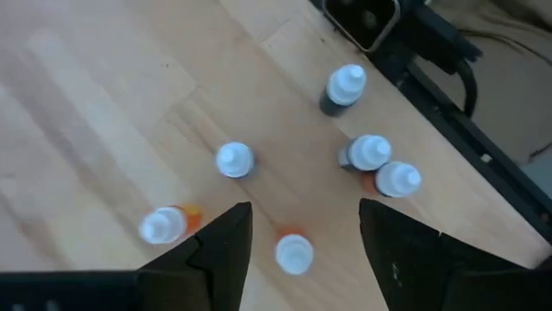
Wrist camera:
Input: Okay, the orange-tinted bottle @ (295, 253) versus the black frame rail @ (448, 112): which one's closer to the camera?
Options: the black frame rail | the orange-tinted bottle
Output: the orange-tinted bottle
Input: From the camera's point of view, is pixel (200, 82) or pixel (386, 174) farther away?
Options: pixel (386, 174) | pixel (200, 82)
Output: pixel (200, 82)
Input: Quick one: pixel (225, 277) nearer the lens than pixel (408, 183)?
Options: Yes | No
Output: Yes
